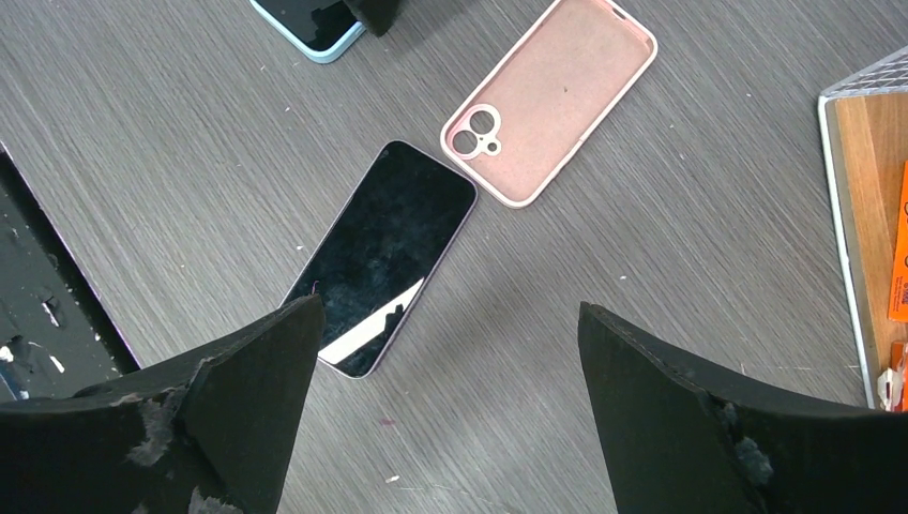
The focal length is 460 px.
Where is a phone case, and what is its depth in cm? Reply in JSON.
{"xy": [581, 56], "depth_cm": 31.1}
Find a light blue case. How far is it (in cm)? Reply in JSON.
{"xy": [322, 58], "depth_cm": 31.0}
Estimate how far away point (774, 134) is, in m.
0.309
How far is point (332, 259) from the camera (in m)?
0.294
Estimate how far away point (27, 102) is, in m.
0.314
